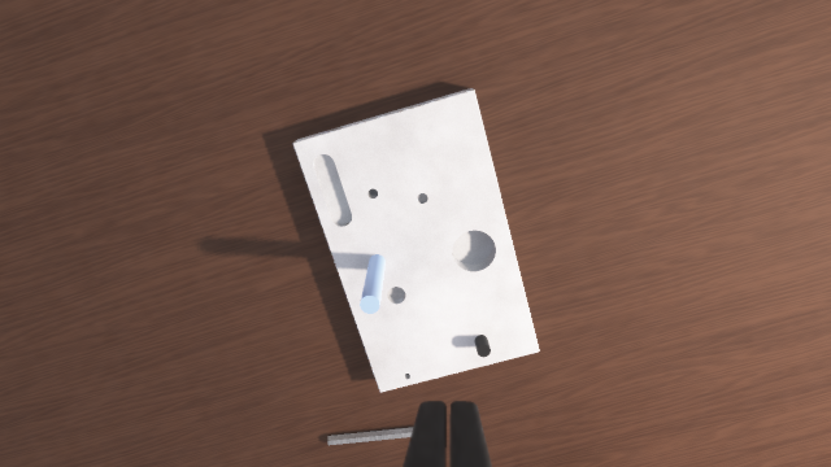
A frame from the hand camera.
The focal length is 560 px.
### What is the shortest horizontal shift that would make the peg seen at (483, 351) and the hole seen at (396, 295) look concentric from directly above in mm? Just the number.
67

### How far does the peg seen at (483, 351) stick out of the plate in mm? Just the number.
14

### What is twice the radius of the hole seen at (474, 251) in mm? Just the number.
28

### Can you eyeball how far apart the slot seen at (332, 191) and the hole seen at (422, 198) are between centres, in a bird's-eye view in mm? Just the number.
57

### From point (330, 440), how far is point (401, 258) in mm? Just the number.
159

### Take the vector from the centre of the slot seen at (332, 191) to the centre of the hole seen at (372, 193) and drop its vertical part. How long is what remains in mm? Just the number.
25

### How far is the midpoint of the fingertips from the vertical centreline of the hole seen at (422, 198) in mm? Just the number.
13

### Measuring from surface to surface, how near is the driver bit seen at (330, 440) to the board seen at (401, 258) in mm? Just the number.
42

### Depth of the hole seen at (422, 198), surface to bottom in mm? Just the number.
5

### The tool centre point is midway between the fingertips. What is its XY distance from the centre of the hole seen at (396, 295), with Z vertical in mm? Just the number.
81

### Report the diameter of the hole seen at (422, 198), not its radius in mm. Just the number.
7

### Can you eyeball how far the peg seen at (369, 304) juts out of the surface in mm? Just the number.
68

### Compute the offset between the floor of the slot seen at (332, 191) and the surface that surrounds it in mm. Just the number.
6

